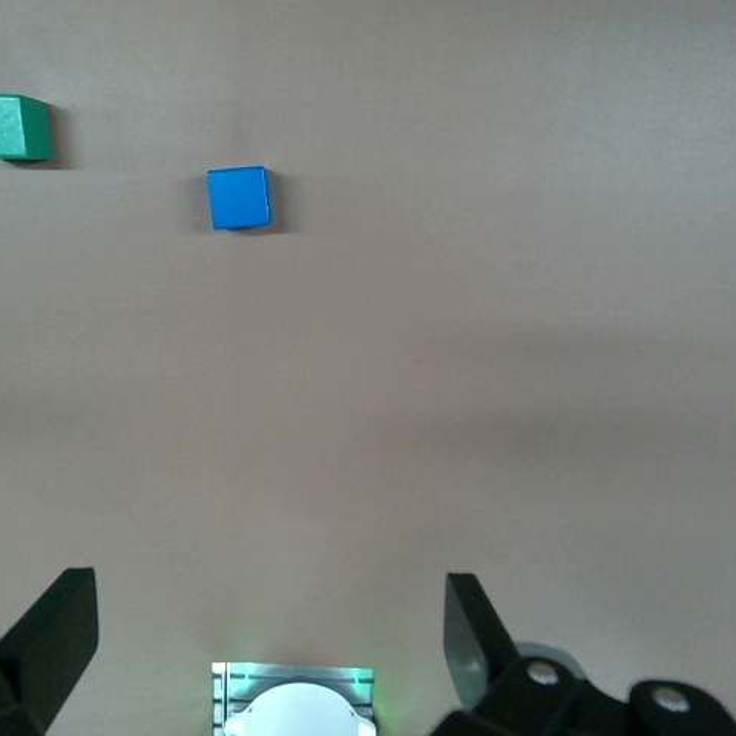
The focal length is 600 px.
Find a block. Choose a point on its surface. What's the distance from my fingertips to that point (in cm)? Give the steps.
Where the fingertips would meet: at (277, 586), depth ≈ 16.4 cm
Block: at (8, 126), depth ≈ 48.7 cm
Ahead = object depth - fingertip depth = 48.7 - 16.4 = 32.3 cm
Right of the fingertips ≈ -24.5 cm
Down from the fingertips ≈ -26.2 cm
Straight-line distance = √(ahead² + right² + down²) = √(32.3² + (-24.5)² + (-26.2)²) = 48.3 cm
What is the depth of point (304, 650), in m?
0.710
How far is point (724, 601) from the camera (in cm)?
69.3
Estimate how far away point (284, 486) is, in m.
0.645
